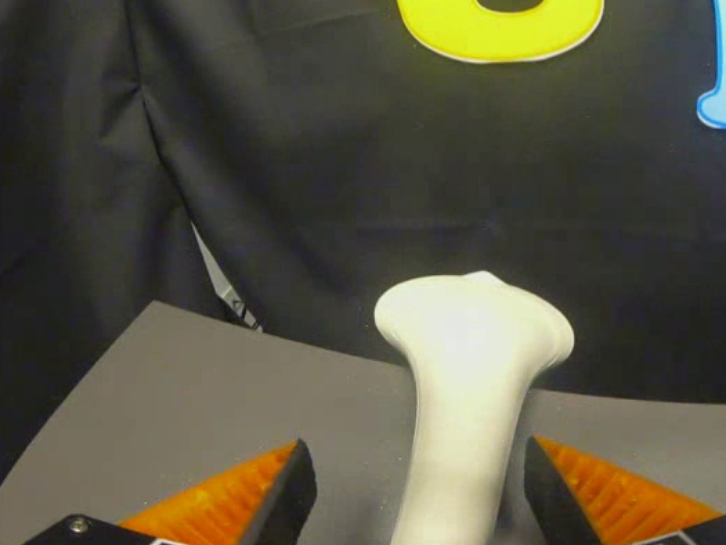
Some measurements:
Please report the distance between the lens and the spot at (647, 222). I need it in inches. 20.5 inches.
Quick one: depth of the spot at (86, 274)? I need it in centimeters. About 69.7 centimeters from the camera.
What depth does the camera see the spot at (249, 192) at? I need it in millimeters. The depth is 794 millimeters.
